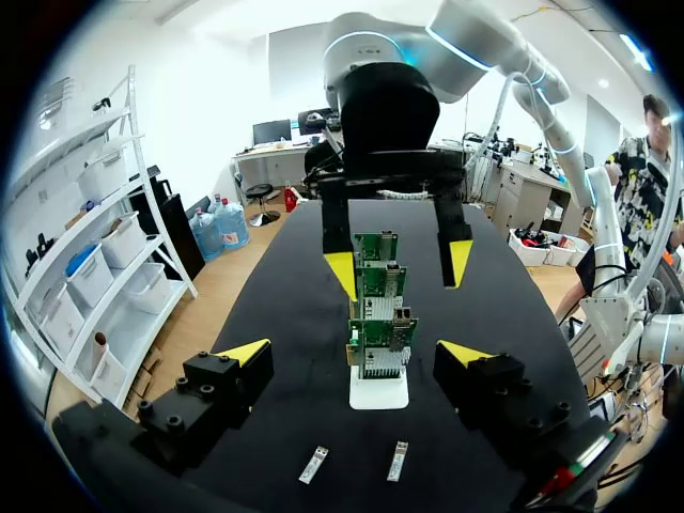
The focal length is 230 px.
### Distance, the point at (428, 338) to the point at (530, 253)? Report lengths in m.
1.80 metres

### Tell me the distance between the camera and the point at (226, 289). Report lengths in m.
1.50 metres

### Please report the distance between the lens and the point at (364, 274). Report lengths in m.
0.26 metres

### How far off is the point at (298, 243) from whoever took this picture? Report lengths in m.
0.58 metres

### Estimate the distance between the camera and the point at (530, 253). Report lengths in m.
1.48 metres

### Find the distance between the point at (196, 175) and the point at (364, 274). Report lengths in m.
2.42 metres

